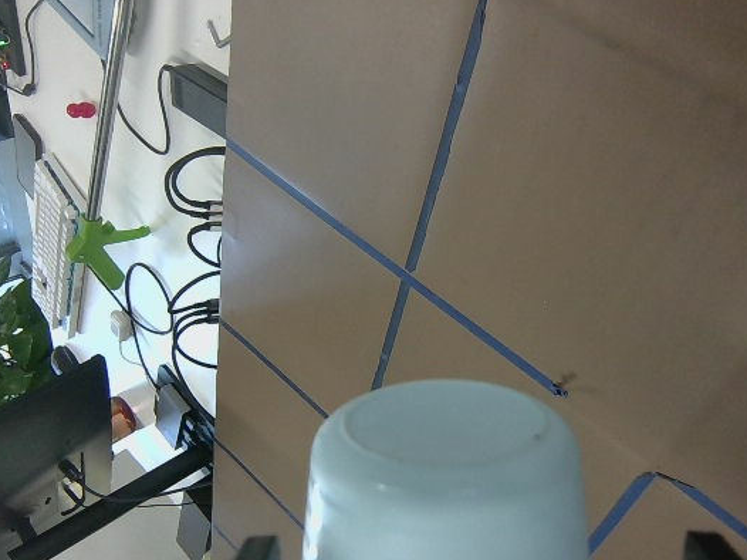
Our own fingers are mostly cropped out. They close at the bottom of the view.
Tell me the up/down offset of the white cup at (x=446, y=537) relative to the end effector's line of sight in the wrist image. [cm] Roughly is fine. up 2
